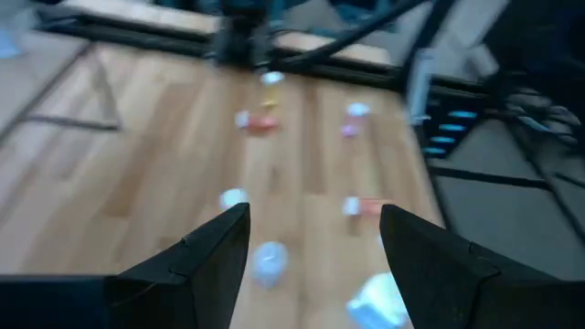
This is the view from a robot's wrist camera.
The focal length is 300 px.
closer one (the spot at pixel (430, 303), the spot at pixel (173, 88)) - the spot at pixel (430, 303)
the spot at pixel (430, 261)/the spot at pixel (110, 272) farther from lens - the spot at pixel (110, 272)
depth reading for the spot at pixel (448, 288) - 0.069 meters
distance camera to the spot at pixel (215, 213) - 0.403 meters
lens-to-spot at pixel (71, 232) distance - 0.352 meters
